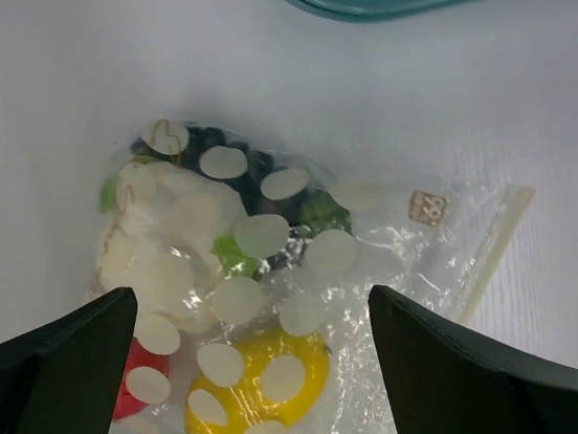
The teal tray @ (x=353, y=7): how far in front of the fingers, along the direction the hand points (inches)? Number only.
8.5

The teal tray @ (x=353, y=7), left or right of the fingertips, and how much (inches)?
2.7 to the right

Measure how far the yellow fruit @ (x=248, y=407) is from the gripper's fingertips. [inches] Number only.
4.8

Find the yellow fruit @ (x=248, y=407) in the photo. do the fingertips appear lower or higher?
higher

